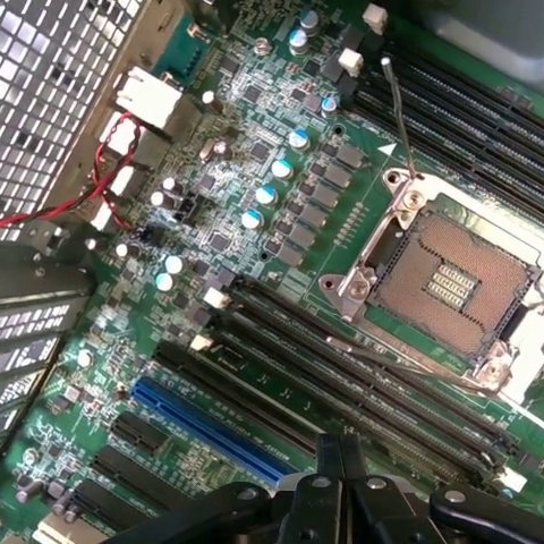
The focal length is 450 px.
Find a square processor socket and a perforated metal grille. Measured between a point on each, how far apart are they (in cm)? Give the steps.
Square processor socket: at (456, 285), depth ~ 20.2 cm
Perforated metal grille: at (17, 91), depth ~ 14.0 cm
Gap across the image ~ 17.2 cm
Depth gap = 20.2 - 14.0 = 6.2 cm
Total distance = sqrt(gap across the image**2 + depth gap**2) = sqrt(17.2**2 + 6.2**2) = 18.3 cm
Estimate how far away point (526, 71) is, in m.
0.189
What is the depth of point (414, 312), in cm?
20.2
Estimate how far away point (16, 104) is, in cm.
14.3
